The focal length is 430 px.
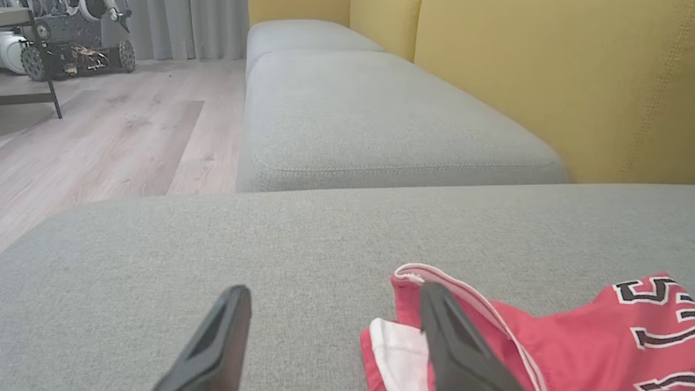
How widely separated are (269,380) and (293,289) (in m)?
0.08

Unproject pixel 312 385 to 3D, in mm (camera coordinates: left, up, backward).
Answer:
(21, -111, -239)

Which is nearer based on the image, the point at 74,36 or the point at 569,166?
the point at 569,166

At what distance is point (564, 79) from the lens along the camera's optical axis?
83.9 centimetres

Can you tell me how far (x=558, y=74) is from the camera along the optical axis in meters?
0.85

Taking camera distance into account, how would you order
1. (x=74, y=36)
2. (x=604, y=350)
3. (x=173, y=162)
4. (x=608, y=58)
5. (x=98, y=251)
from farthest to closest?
(x=74, y=36), (x=173, y=162), (x=608, y=58), (x=98, y=251), (x=604, y=350)

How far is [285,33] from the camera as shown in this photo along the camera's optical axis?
6.998 ft

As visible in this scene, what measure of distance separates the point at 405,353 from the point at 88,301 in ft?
0.80

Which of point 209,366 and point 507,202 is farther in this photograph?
point 507,202

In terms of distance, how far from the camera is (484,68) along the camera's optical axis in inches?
44.87

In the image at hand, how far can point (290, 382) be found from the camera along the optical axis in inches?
9.43

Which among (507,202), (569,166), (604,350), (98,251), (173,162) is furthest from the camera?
(173,162)

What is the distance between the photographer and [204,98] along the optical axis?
243.1cm

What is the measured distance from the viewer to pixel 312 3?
2.77 meters

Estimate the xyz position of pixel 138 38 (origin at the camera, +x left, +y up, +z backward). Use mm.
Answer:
(1625, 1214, -3439)

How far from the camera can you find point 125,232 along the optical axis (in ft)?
1.33

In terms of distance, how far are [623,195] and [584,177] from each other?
0.950 feet

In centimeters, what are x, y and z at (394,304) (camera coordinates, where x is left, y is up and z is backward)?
(-3.4, -7.9, -30.3)

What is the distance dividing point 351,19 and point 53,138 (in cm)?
173.6

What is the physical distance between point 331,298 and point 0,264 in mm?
306

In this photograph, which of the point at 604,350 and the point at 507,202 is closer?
the point at 604,350

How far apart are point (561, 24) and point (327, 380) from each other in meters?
0.85

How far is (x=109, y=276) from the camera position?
33.3 cm
